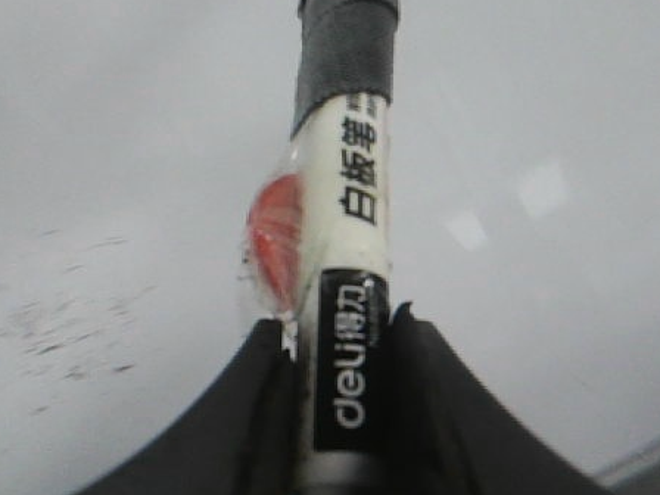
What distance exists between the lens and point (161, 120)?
0.269 m

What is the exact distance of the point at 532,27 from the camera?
0.288 meters

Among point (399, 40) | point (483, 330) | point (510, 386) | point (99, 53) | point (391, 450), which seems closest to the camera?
point (391, 450)

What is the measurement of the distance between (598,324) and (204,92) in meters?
0.237

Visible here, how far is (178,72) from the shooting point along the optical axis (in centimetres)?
26.2

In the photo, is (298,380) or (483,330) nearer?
(298,380)

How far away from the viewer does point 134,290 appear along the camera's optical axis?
0.300m

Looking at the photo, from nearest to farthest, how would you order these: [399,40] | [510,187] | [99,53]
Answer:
[99,53] < [399,40] < [510,187]

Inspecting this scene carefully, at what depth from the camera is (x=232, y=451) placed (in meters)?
0.080

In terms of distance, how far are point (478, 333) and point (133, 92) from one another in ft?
0.661

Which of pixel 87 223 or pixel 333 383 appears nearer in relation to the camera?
pixel 333 383

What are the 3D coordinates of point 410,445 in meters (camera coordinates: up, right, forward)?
(-0.027, 0.011, 0.099)

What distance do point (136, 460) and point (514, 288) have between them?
29.4 centimetres

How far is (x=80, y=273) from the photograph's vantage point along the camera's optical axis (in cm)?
29.1

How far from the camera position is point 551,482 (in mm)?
76

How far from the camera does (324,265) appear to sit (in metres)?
0.116

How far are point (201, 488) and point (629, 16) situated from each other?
0.290m

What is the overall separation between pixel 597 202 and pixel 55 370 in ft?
0.831

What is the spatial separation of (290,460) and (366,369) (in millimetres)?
17

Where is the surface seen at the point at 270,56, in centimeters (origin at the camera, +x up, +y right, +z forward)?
(7.1, -2.2, 26.7)

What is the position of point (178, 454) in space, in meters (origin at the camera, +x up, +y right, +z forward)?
(-0.022, -0.016, 0.081)

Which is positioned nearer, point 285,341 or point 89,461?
point 285,341

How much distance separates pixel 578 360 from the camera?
38.6 centimetres
